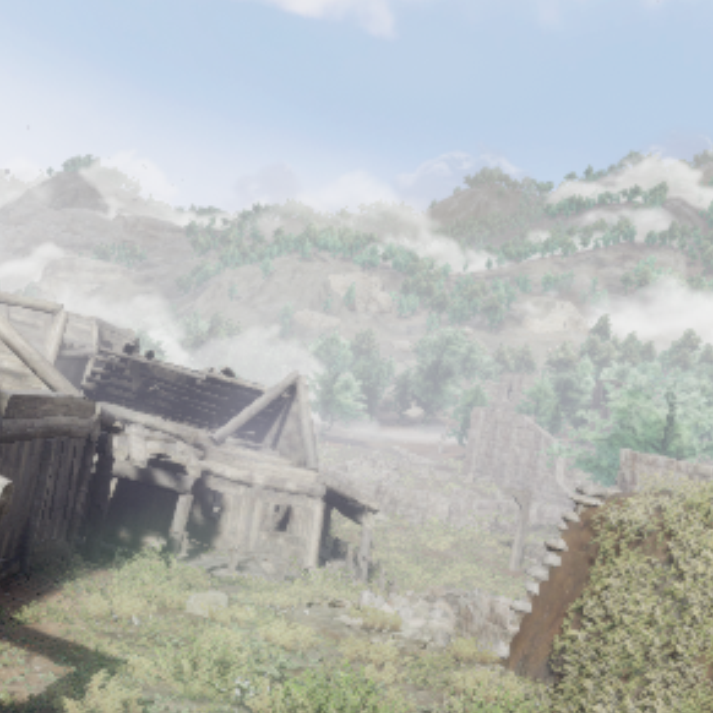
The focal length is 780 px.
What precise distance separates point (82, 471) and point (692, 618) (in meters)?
12.0

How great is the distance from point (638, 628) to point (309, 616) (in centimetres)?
633

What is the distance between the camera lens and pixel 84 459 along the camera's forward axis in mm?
16802

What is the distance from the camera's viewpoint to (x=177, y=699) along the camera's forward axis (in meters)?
10.0

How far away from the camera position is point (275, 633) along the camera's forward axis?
1265 centimetres

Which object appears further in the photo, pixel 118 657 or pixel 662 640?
pixel 118 657

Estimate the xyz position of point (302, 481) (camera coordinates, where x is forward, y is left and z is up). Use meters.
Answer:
(26.43, 1.92, -4.14)

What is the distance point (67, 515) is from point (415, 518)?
30.3 meters

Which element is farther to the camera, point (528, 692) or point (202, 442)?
point (202, 442)

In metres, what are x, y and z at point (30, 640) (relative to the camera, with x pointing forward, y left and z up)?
(11.30, 4.74, -4.08)

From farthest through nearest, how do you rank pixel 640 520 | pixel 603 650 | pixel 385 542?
pixel 385 542, pixel 640 520, pixel 603 650

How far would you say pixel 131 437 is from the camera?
2284cm

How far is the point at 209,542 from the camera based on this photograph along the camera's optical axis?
83.0 ft

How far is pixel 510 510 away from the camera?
5347 centimetres

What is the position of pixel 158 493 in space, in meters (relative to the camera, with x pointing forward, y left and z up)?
(24.71, 6.37, -4.31)

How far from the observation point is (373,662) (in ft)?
39.8

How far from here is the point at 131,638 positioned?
12.2m

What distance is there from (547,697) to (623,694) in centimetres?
125

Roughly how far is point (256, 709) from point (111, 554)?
1348 cm

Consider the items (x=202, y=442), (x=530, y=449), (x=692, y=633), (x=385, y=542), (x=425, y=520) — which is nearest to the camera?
(x=692, y=633)

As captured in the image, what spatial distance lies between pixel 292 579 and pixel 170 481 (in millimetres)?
5105

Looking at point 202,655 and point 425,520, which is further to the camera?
point 425,520

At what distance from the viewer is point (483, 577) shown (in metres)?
31.3
